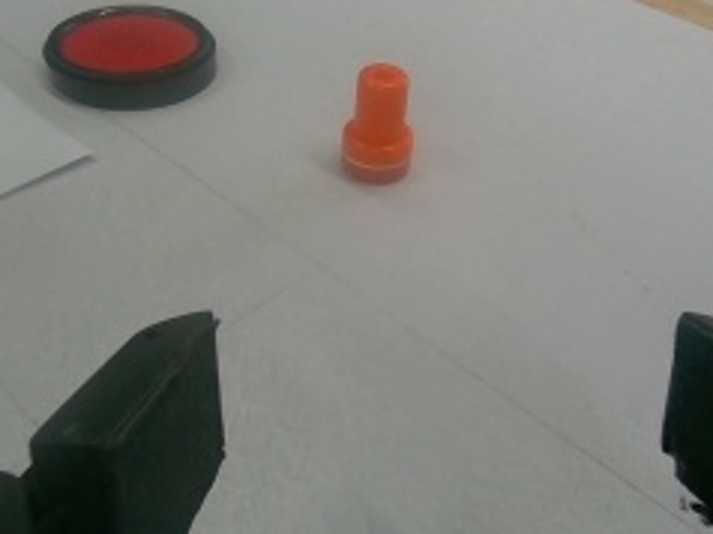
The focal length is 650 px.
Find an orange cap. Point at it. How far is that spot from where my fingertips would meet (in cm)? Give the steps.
Where the fingertips would meet: at (436, 355), depth ≈ 11.2 cm
Orange cap: at (375, 133), depth ≈ 23.0 cm
Forward = object depth - fingertip depth = 23.0 - 11.2 = 11.8 cm
Right of the fingertips ≈ -1.2 cm
Down from the fingertips ≈ -7.1 cm
Total distance = √(forward² + right² + down²) = √(11.8² + (-1.2)² + (-7.1)²) = 13.8 cm
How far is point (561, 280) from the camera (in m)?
0.216
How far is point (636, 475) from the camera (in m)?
0.169
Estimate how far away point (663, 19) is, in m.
0.374
